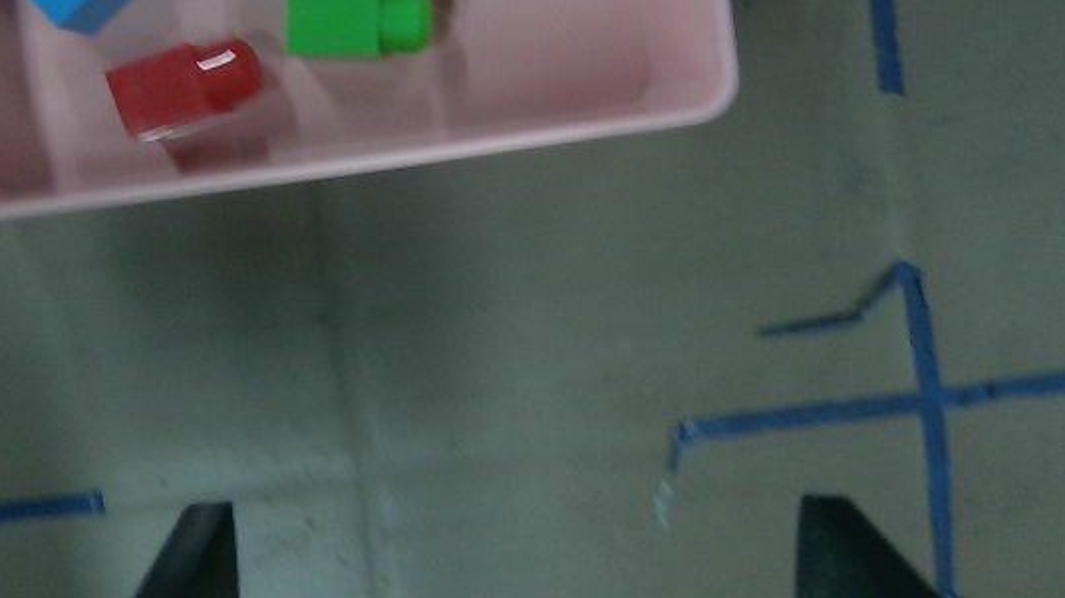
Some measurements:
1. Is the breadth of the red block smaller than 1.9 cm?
nope
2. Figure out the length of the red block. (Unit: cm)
Around 6.0 cm long.
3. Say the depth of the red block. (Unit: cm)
Roughly 38.2 cm from the viewpoint.
